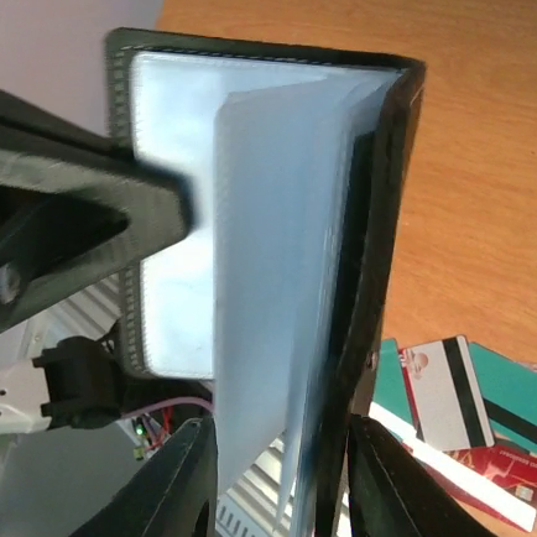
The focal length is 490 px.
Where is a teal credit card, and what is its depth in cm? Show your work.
Pixel: (531, 407)
Opposite edges: (498, 432), (529, 370)
Size in pixels = sqrt((529 - 498)^2 + (432 - 370)^2) = 69 px
Real size: about 5.3 cm
Distance from the camera = focal length * real size / size in pixels = 490 * 5.3 / 69 = 37.6 cm
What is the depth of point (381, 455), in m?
0.07
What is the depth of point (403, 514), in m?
0.06
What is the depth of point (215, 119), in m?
0.11
